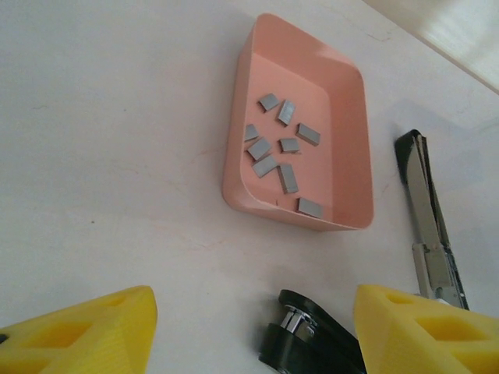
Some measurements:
Input: What would it take, sideways and vertically, for the arm to point at the pink tray at (284,62)?
Output: Adjust 32 mm right and 51 mm up.
Input: Would the gripper still be short of the pink tray at (284,62) after advancing 100 mm in the direction it points?
Output: yes
